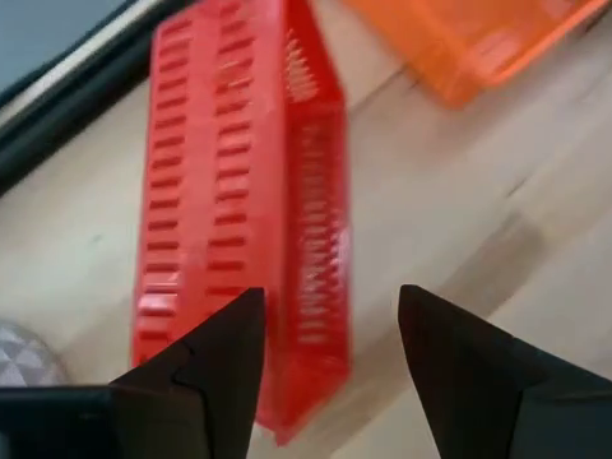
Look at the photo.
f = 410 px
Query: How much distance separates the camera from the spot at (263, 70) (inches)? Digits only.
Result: 4.7
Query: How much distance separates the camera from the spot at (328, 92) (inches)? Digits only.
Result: 8.3
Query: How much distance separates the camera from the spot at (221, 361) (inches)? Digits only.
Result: 2.6
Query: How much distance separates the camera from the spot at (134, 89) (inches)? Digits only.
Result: 9.5
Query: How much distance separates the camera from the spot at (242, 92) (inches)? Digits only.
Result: 4.8
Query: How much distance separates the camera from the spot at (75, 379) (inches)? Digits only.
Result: 8.5
